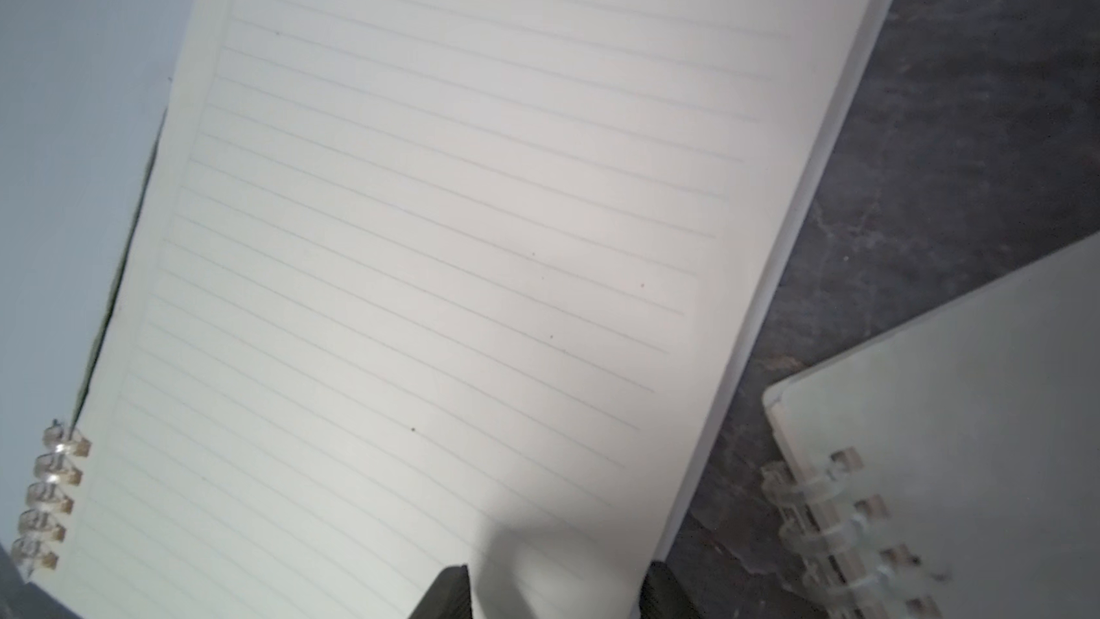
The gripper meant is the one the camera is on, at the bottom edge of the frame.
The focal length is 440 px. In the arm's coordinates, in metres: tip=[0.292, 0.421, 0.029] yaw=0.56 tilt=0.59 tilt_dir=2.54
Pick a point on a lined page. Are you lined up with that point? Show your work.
Lined page: pixel (445, 248)
Where the gripper would land: (568, 580)
Offset right in the image ≈ -0.032 m
Offset up in the image ≈ 0.078 m
Image right, in the arm's axes = (cos(yaw), sin(yaw)) = (cos(0.56), sin(0.56)) = (0.847, 0.531)
Image up, in the arm's axes = (-sin(yaw), cos(yaw)) = (-0.531, 0.847)
Move = offset right * image right + offset up * image up = -0.032 * (0.847, 0.531) + 0.078 * (-0.531, 0.847) = (-0.069, 0.049) m
New position = tip + move = (0.292, 0.421) + (-0.069, 0.049) = (0.223, 0.470) m
Length of the move = sqrt((-0.069)^2 + 0.049^2) = 0.085 m
Lined up (within 0.02 m)? 0.085 >= 0.02, so no
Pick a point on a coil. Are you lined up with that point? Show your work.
Coil: pixel (49, 497)
Where the gripper would land: (568, 580)
Offset right in the image ≈ -0.190 m
Offset up in the image ≈ 0.006 m
Image right, in the arm's axes = (cos(yaw), sin(yaw)) = (cos(0.56), sin(0.56)) = (0.847, 0.531)
Image up, in the arm's axes = (-sin(yaw), cos(yaw)) = (-0.531, 0.847)
Move = offset right * image right + offset up * image up = -0.190 * (0.847, 0.531) + 0.006 * (-0.531, 0.847) = (-0.164, -0.096) m
New position = tip + move = (0.292, 0.421) + (-0.164, -0.096) = (0.128, 0.325) m
Length of the move = sqrt((-0.164)^2 + (-0.096)^2) = 0.190 m
Lined up (within 0.02 m)? 0.190 >= 0.02, so no
